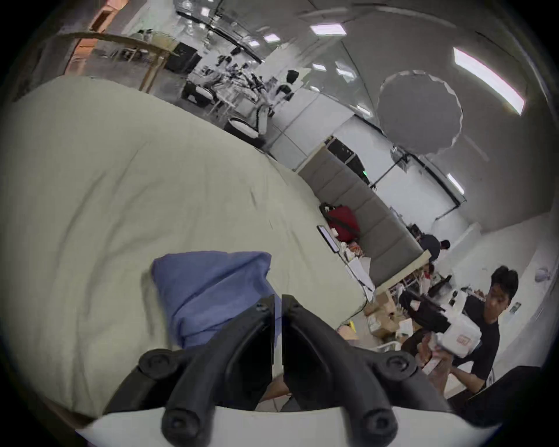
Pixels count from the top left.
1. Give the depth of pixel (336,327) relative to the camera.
37.5 cm
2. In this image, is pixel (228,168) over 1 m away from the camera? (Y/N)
N
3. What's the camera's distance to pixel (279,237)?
49.0 cm
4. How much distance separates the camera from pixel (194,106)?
248.3 cm
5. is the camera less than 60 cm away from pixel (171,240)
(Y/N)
Y
